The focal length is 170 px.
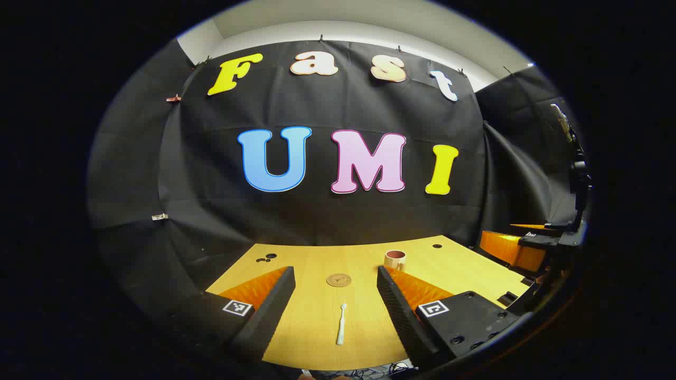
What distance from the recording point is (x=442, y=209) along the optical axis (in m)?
0.815

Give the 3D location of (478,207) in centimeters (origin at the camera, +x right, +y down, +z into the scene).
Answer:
(94.0, 10.7, 82.6)

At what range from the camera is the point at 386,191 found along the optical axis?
2.538 feet

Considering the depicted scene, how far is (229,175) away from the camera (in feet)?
2.288

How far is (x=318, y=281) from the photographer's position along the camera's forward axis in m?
0.522

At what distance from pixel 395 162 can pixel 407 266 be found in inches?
20.92

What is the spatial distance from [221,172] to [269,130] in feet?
1.106

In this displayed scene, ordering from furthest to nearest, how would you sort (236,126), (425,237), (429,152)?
(425,237) > (429,152) > (236,126)

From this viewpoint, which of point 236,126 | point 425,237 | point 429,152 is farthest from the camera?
point 425,237

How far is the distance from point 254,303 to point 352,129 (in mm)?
781

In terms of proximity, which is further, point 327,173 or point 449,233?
point 449,233

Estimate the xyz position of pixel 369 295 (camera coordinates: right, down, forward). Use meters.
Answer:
(0.105, 0.362, 0.427)

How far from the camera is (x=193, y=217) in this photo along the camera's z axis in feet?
2.004

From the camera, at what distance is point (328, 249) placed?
2.622ft

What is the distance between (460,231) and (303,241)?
0.955 m

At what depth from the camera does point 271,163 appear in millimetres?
709

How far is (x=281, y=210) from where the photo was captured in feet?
2.482

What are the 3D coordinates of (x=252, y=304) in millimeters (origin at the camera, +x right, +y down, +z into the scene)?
(-53, 81, 75)

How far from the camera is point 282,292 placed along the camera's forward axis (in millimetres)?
105

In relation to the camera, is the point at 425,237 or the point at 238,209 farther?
the point at 425,237

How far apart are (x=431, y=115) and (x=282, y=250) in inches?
43.93

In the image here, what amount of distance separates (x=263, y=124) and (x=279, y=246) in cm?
69.1
